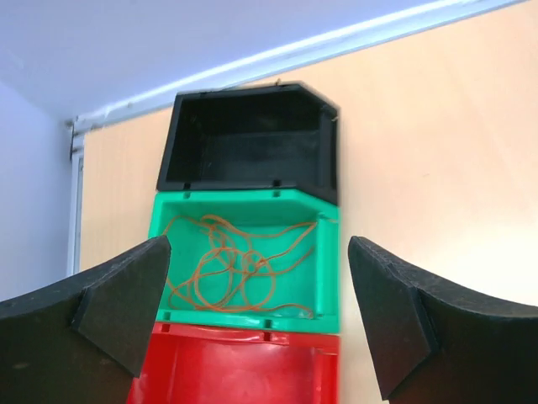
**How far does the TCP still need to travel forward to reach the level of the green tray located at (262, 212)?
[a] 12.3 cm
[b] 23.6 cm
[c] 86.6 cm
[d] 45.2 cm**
a

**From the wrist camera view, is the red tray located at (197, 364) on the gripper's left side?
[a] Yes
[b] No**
a

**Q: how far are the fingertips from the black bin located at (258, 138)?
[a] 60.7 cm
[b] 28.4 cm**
b

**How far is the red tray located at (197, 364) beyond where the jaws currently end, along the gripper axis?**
0.5 cm

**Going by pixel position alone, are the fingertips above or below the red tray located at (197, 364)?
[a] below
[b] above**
b

